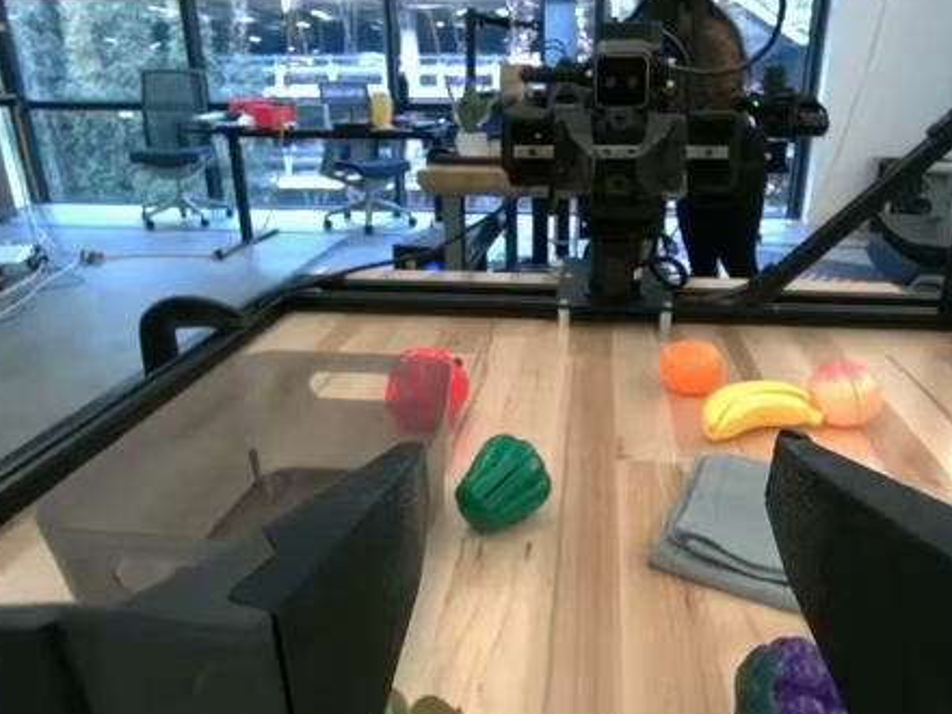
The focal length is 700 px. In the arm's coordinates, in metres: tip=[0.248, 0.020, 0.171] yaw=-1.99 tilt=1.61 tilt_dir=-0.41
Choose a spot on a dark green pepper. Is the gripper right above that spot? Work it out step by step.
Dark green pepper: pixel (505, 487)
Spot straight below the gripper: below the image
Gap right in the image ~ -0.024 m
Gap up in the image ~ 0.249 m
Image right, in the arm's axes = (cos(yaw), sin(yaw)) = (cos(-1.99), sin(-1.99)) = (-0.407, -0.913)
Image up, in the arm's axes = (-sin(yaw), cos(yaw)) = (0.913, -0.407)
Move = gap right * image right + gap up * image up = -0.024 * (-0.407, -0.913) + 0.249 * (0.913, -0.407) = (0.237, -0.079) m
Target = tip + move = (0.248, 0.020) + (0.237, -0.079) = (0.485, -0.059) m
Length of the move = sqrt(0.237**2 + (-0.079)**2) = 0.250 m
Lined up (within 0.02 m)? 0.250 >= 0.02, so no
